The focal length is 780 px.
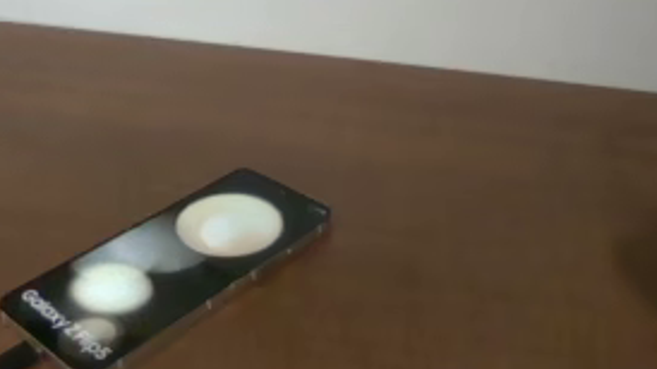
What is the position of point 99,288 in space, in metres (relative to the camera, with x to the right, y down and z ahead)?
(-0.107, 0.048, 0.361)

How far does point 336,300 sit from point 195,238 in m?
0.080

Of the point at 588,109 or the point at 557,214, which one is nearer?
the point at 557,214

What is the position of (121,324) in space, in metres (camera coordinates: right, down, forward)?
(-0.091, 0.061, 0.342)

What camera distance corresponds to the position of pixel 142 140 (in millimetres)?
493

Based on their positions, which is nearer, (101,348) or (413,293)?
(101,348)

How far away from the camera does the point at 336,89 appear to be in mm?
575

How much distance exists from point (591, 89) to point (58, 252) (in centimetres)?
41.4

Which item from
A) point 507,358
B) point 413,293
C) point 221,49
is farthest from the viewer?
point 221,49

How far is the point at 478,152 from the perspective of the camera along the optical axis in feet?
1.674

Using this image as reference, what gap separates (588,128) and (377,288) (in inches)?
9.55

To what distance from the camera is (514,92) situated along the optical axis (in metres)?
0.591

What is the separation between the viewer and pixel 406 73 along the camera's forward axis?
609 mm

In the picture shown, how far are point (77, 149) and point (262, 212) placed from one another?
139mm

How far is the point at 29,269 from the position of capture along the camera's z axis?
0.378 m

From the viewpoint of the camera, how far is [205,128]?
1.677 ft

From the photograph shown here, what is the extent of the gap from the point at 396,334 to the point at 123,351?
121 mm

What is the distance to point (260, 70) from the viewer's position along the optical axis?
0.596m

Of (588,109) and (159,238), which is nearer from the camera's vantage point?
(159,238)

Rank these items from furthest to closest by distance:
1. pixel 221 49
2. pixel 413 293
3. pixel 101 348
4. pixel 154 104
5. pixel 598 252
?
pixel 221 49, pixel 154 104, pixel 598 252, pixel 413 293, pixel 101 348

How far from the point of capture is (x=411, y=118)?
54.5 cm

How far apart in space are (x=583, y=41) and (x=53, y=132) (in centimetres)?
39.2

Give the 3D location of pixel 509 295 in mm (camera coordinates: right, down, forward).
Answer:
(88, 54, 388)
